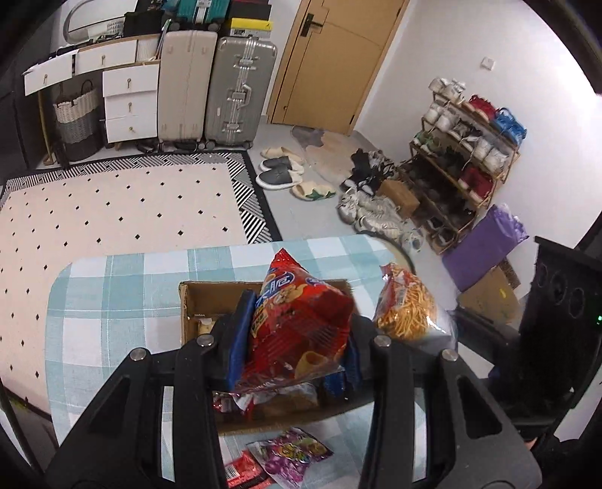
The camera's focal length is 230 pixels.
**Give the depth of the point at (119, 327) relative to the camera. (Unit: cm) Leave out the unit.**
24

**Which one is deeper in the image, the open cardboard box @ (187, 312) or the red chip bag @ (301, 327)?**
open cardboard box

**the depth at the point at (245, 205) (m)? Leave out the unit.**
1.09

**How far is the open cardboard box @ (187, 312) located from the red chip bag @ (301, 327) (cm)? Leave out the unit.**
18

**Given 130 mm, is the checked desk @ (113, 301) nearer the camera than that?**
no

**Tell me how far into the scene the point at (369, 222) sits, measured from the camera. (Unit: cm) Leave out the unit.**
119

